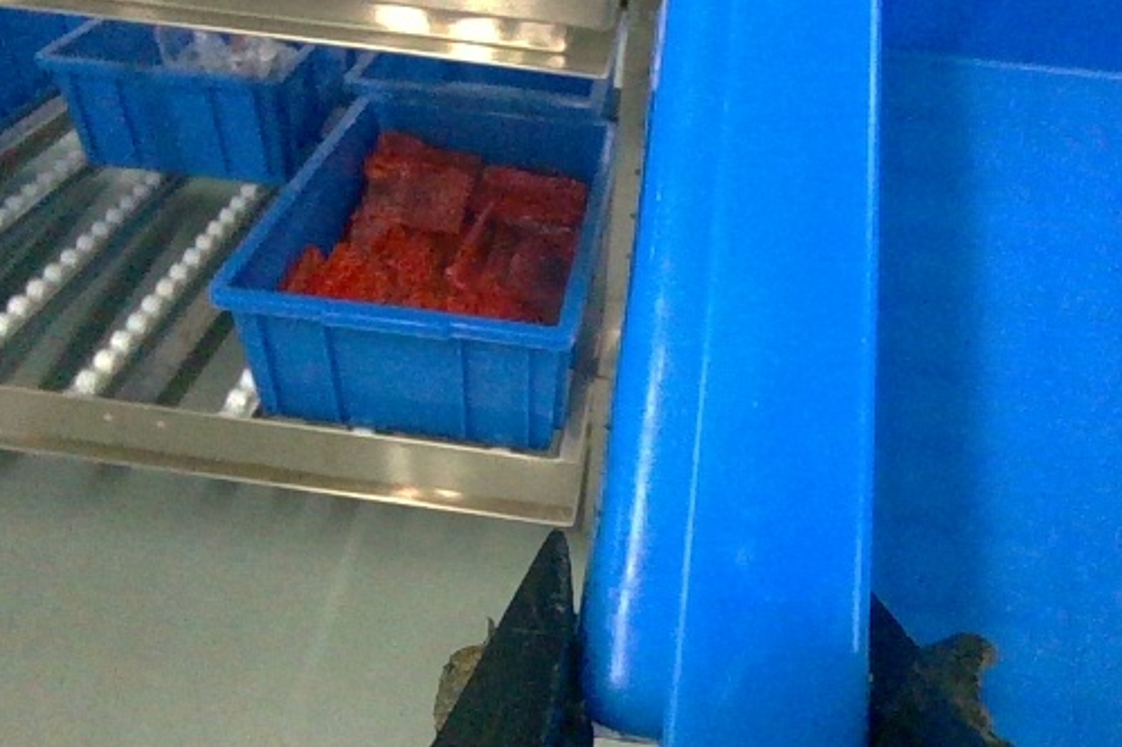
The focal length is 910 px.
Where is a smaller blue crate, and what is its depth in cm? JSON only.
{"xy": [154, 115], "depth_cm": 119.5}
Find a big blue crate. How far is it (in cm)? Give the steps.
Pixel: (354, 363)
Opposite edges: (242, 244), (590, 290)
Span in pixels = √((590 − 242)² + (290 − 244)²) = 351 px
Physical span ≈ 35.6 cm
Depth = focal length × physical span ÷ span in pixels = 910 × 35.6 ÷ 351 = 92.3 cm
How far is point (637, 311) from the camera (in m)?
0.085
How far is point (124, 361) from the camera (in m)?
1.015
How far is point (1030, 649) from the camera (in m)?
0.225
